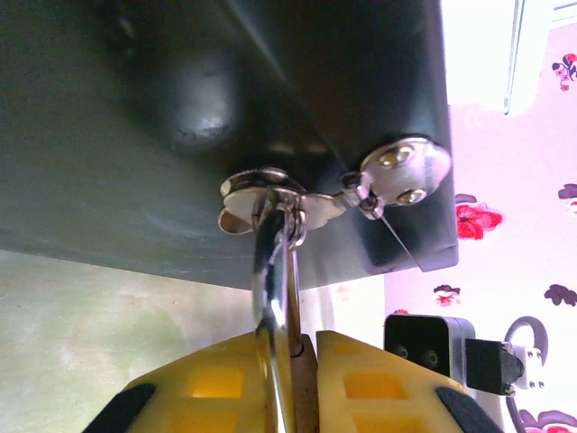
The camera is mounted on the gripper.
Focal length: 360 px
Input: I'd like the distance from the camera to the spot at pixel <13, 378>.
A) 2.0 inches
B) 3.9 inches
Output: B)
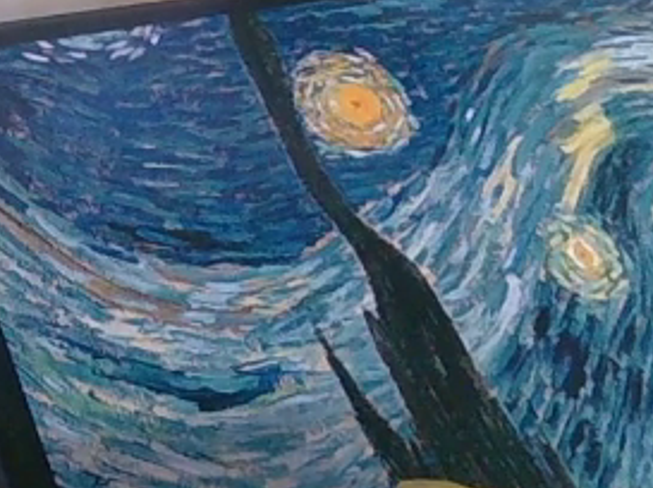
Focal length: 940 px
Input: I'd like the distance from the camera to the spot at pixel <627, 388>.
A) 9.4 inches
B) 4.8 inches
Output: B)
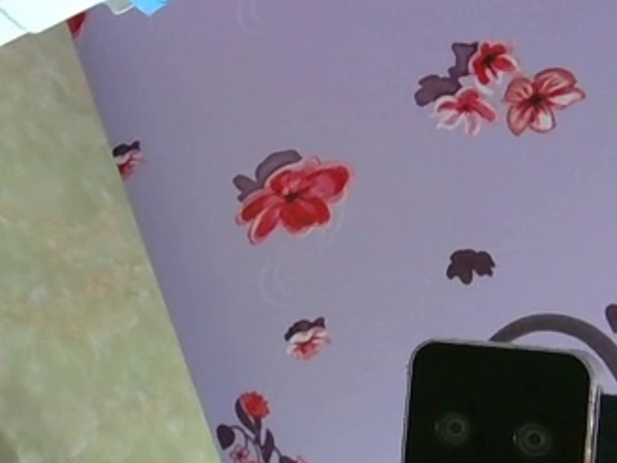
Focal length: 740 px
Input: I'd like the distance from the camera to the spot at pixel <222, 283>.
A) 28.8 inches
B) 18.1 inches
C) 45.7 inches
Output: A)
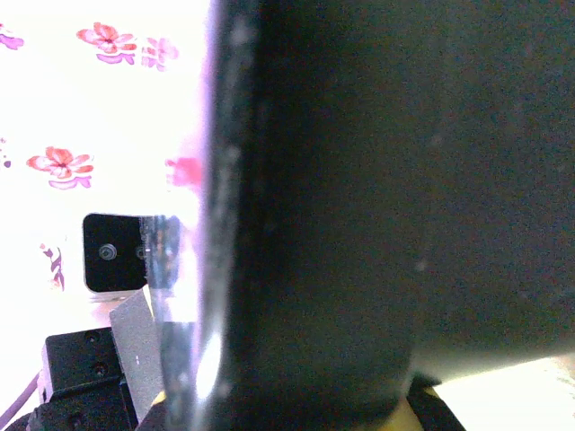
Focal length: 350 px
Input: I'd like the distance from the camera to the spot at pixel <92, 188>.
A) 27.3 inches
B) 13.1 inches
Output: A)
